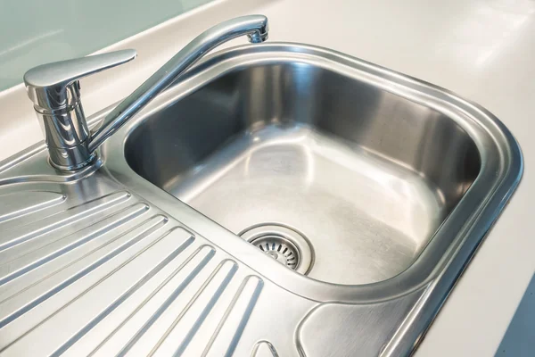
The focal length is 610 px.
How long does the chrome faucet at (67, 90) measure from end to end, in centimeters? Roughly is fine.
Approximately 26 cm.
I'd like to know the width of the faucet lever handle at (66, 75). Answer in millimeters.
Maybe 40 mm.
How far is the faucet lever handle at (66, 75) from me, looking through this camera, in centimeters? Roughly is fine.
Approximately 58 cm.
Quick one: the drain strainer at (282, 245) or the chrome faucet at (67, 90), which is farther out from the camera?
Probably the drain strainer.
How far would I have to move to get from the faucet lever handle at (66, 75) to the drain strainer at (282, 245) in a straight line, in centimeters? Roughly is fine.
It's about 35 cm.
